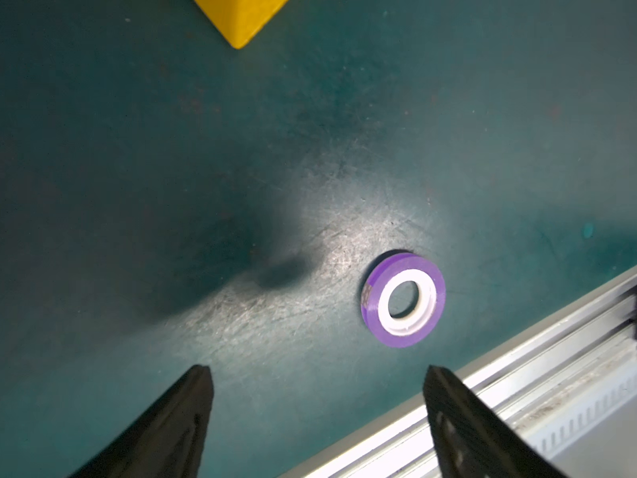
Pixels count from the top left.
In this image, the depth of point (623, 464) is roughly 29 cm.
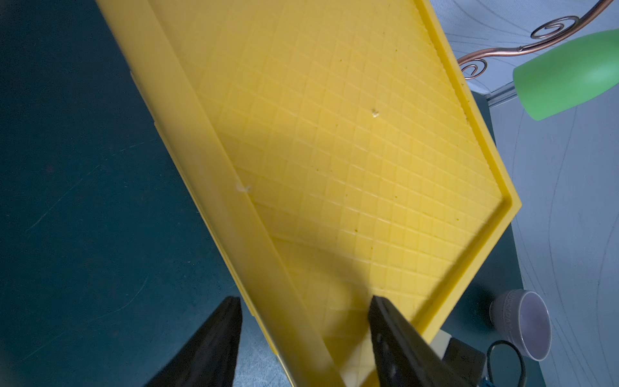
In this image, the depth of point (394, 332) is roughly 7 cm.
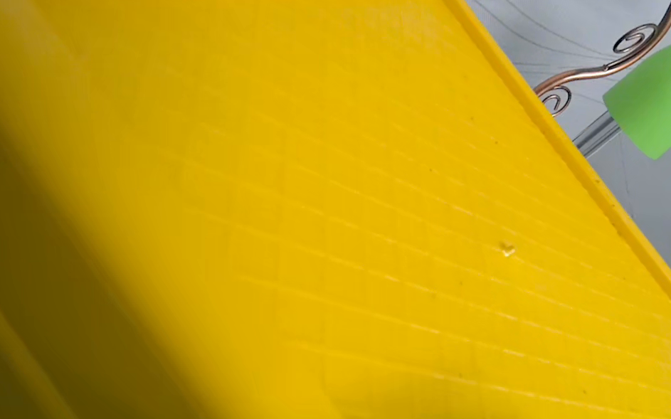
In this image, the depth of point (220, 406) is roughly 8 cm.
